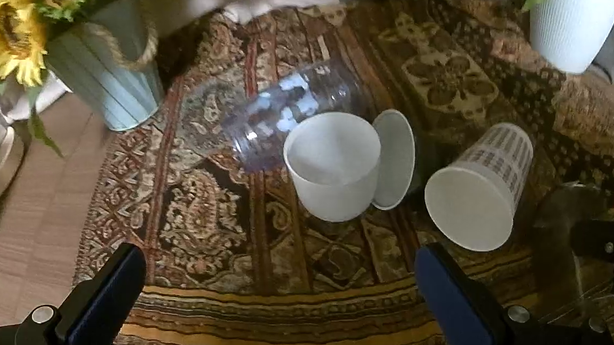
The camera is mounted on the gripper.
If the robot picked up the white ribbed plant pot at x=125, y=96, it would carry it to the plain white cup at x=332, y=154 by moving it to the right in the frame.
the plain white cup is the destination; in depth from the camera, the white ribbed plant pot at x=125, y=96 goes closer
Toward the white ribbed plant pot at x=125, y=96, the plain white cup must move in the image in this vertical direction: up.
